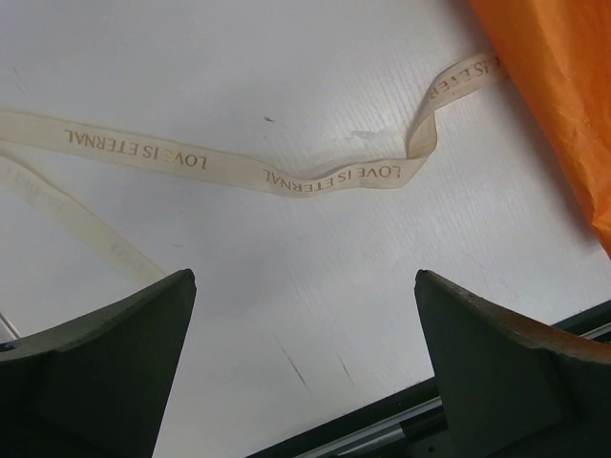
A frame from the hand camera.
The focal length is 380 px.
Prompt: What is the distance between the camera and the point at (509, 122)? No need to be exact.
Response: 285 millimetres

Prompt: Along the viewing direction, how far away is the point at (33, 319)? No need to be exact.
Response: 334 millimetres

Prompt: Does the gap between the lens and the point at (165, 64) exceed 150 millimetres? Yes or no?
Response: yes

